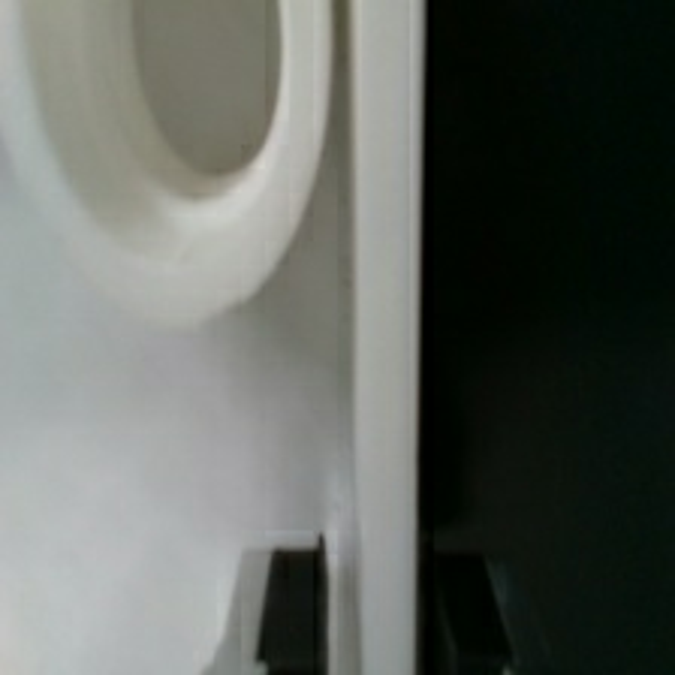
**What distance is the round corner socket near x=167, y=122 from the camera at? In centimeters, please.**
7.3 centimeters

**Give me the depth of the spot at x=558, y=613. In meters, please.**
0.097 meters

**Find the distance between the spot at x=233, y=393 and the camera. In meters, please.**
0.082 meters

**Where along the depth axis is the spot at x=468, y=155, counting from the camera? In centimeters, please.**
7.8 centimeters

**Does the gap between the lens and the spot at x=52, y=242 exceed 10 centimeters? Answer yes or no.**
no

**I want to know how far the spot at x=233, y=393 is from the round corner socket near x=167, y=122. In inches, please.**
1.1 inches

